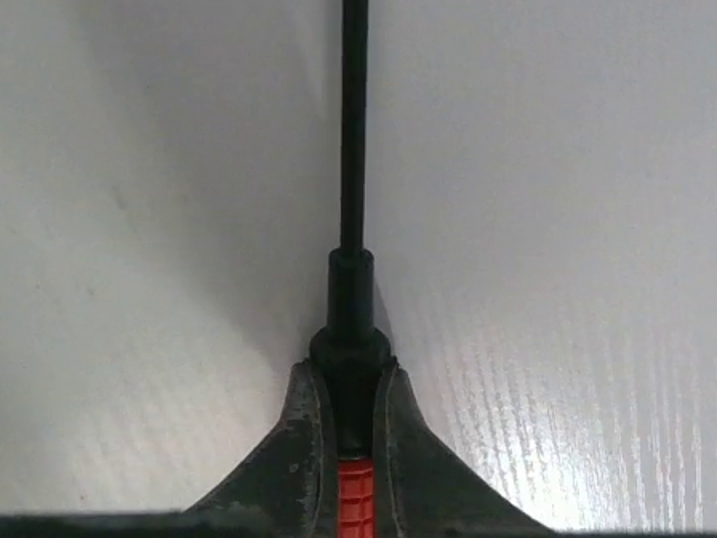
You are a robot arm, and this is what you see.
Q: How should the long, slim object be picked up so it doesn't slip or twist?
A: Grip it firmly by its thicker handle part rather than by the thin shaft.
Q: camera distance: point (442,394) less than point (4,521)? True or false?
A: false
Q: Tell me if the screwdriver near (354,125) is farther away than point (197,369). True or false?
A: false
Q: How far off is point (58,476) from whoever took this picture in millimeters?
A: 161 mm
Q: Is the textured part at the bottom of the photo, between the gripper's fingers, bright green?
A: No, it's red.
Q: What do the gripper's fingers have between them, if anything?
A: They are around a slim tool-like object with a black shaft and a red textured part.
